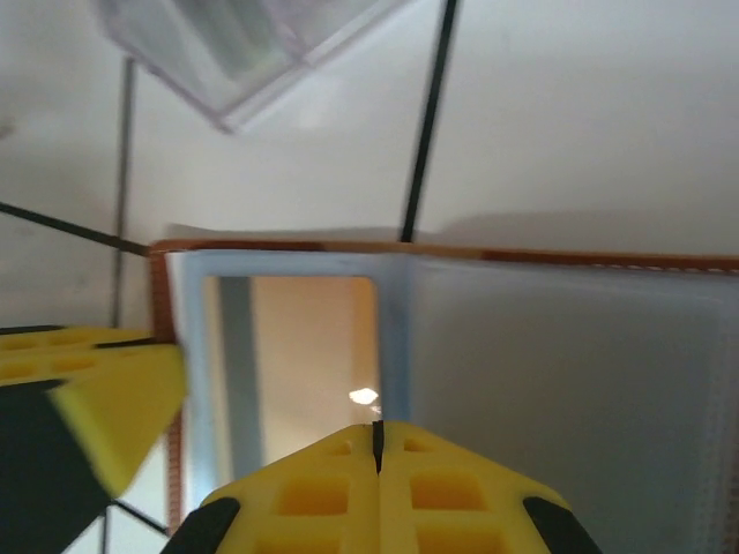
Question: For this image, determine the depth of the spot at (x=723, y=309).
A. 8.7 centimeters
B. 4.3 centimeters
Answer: A. 8.7 centimeters

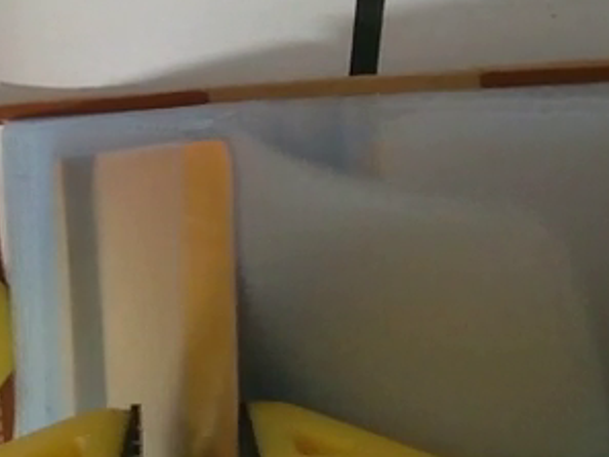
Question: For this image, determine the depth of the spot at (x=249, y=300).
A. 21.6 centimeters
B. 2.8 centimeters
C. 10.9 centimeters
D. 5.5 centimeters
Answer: C. 10.9 centimeters

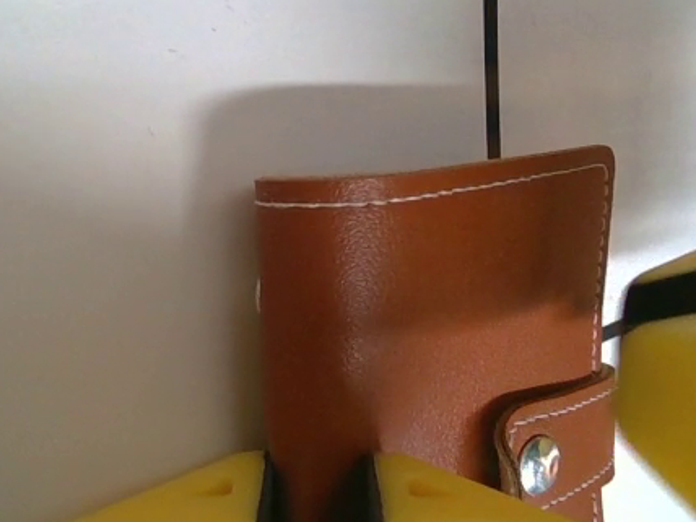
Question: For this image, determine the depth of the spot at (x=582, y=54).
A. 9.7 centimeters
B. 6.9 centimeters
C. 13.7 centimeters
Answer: C. 13.7 centimeters

